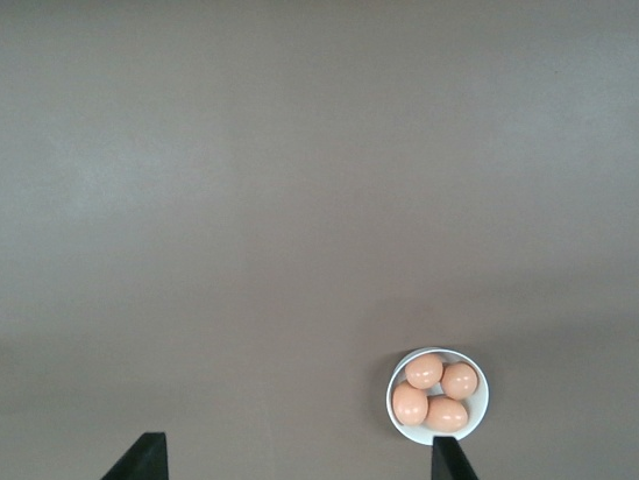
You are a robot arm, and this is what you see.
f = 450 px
fingertips → the orange-brown egg @ (448, 414) (cm) = 39.6
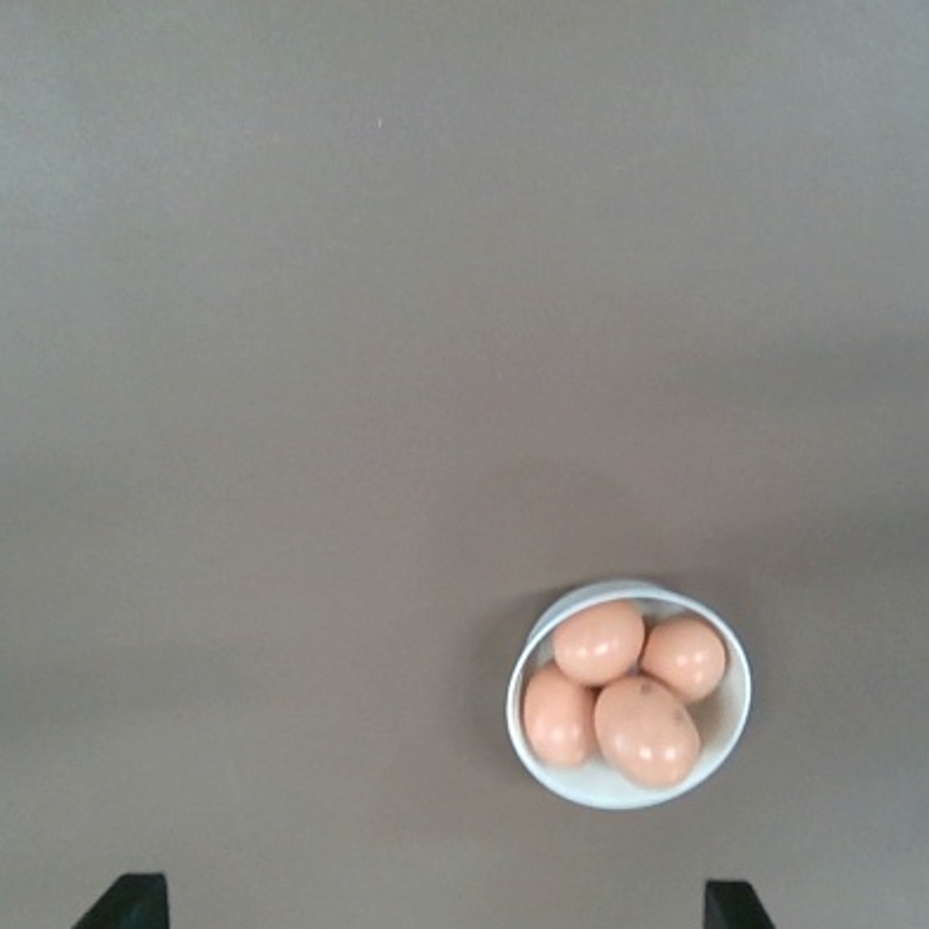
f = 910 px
fingertips → the orange-brown egg @ (683, 657) (cm) = 28.3
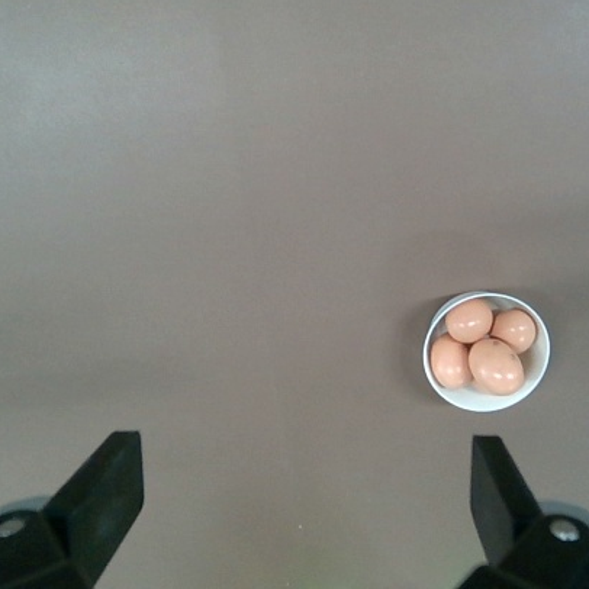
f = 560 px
fingertips → the egg @ (495, 364) (cm) = 36.6
